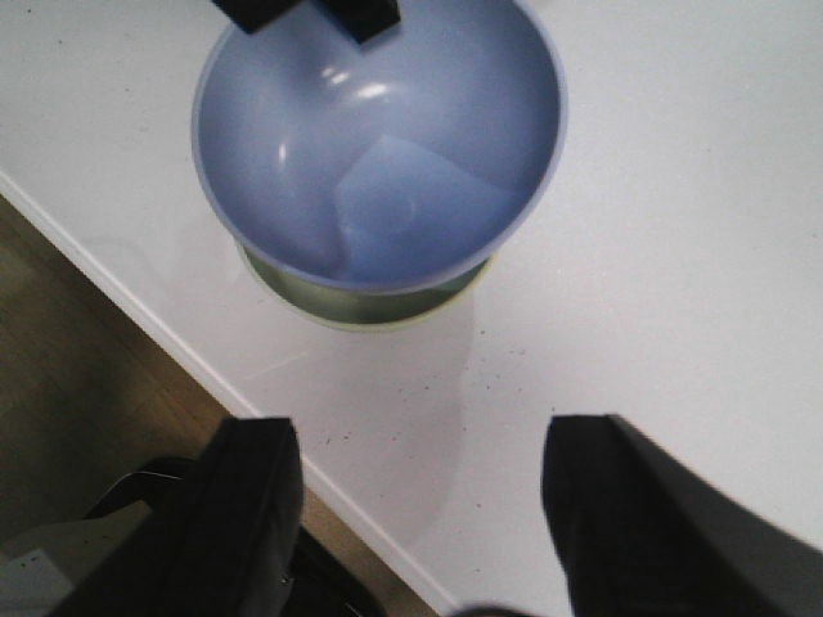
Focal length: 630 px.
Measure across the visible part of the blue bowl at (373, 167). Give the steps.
True size ≈ 15.0 cm
Edges: (194, 147), (558, 147)
Size in pixels = 558 - 194 = 364 px
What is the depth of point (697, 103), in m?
0.388
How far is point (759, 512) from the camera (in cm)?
30.7
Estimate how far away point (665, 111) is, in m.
0.387
